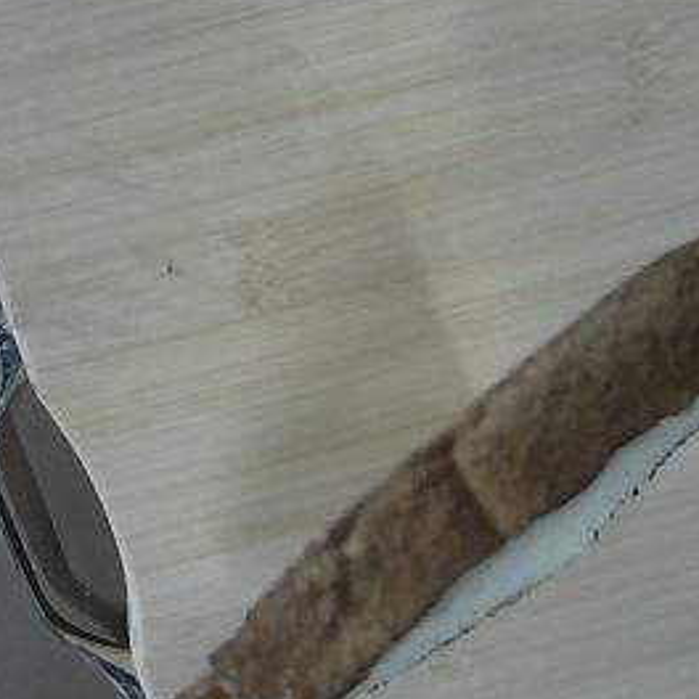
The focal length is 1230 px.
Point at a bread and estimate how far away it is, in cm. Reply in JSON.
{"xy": [448, 536], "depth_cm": 14.3}
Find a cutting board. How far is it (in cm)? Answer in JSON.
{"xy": [308, 146], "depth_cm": 22.0}
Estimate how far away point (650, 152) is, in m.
0.230
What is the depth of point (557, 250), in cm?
23.8
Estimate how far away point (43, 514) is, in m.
0.276
